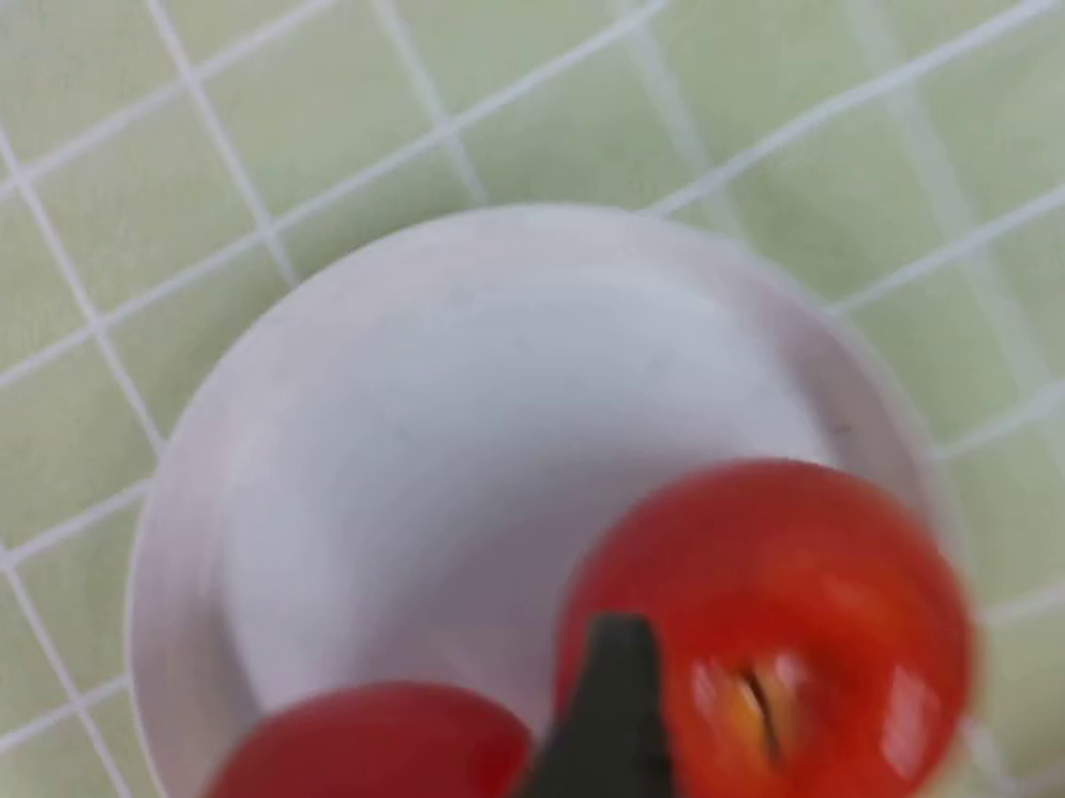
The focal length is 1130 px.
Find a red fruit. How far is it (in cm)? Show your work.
Pixel: (808, 612)
Edge pixels: (637, 509), (910, 793)
Span in pixels = sqrt((910 - 637)**2 + (793 - 509)**2) = 394 px
Physical span ~ 6.9 cm
Depth = focal length * physical span / span in pixels = 1130 * 6.9 / 394 = 19.8 cm
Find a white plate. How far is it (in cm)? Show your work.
Pixel: (391, 475)
Edge pixels: (129, 657), (812, 302)
Span in pixels = sqrt((812 - 129)**2 + (657 - 302)**2) = 770 px
Physical span ~ 18.0 cm
Depth = focal length * physical span / span in pixels = 1130 * 18.0 / 770 = 26.4 cm
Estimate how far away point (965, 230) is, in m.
0.264
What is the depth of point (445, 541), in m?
0.278
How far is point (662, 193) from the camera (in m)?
0.268
